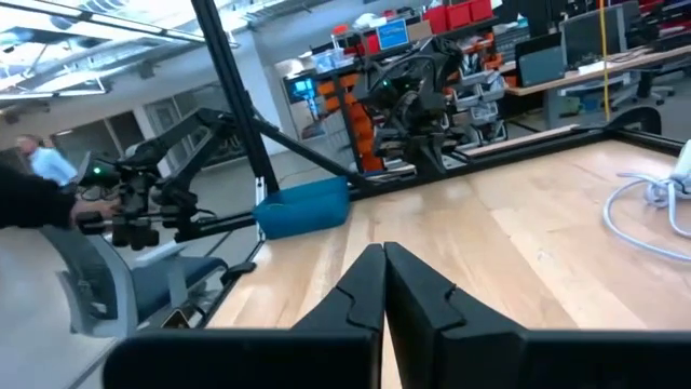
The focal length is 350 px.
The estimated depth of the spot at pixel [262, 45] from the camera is 495 centimetres.
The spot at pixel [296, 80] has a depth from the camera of 493 centimetres.
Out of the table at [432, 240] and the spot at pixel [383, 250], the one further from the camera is the table at [432, 240].
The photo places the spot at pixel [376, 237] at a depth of 58 centimetres.
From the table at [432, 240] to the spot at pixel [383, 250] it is 44 centimetres.
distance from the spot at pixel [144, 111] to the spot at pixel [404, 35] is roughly 425 centimetres
